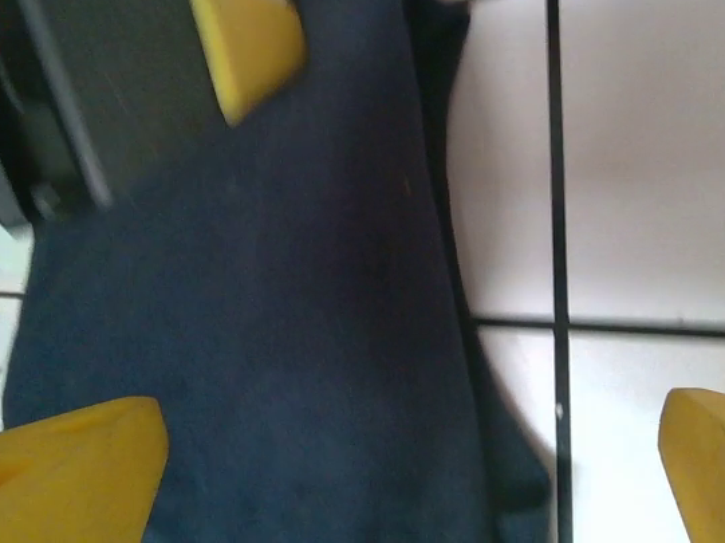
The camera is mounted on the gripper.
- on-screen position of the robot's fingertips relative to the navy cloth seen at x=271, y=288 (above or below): below
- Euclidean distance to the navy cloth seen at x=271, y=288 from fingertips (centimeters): 10
